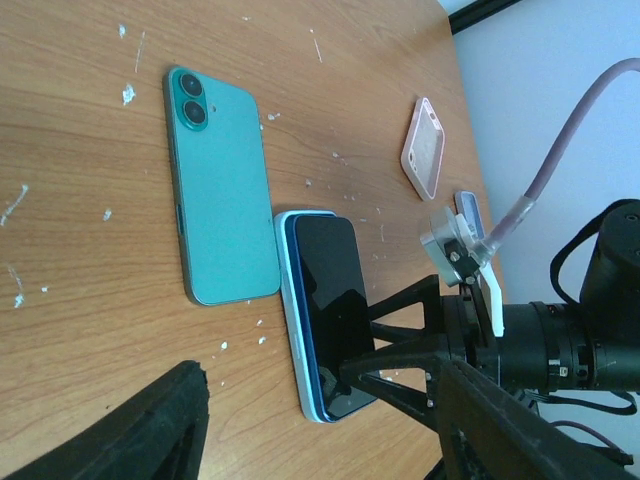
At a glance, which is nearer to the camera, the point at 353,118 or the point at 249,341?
the point at 249,341

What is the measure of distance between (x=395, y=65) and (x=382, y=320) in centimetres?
34.7

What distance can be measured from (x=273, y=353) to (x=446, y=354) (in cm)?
11.0

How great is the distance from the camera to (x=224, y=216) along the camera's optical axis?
241mm

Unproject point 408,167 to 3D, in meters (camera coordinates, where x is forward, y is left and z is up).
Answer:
(0.468, -0.110, 0.088)

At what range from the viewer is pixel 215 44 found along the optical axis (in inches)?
10.77

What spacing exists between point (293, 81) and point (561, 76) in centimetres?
61.7

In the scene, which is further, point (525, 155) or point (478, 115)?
point (478, 115)

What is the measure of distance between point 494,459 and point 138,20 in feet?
0.89

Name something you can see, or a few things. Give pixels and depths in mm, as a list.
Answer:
- phone case (289, 300): 269 mm
- blue-edged phone (330, 300): 291 mm

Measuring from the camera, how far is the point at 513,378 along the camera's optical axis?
0.25 meters

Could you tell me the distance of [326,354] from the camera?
27.6 centimetres

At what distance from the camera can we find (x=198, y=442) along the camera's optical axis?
3.46 inches

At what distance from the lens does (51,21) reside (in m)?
0.19

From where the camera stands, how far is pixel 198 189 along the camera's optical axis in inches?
9.07

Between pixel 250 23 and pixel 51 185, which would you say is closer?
pixel 51 185

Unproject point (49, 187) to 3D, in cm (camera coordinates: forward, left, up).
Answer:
(17.6, 12.2, 2.4)

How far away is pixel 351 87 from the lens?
0.41 metres
